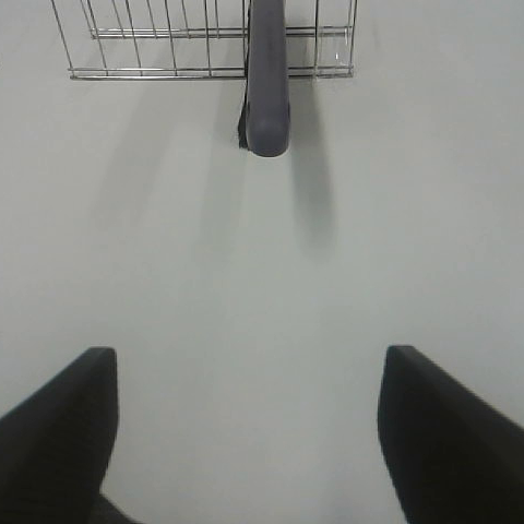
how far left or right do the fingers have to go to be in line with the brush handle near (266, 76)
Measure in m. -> right by 0.018 m
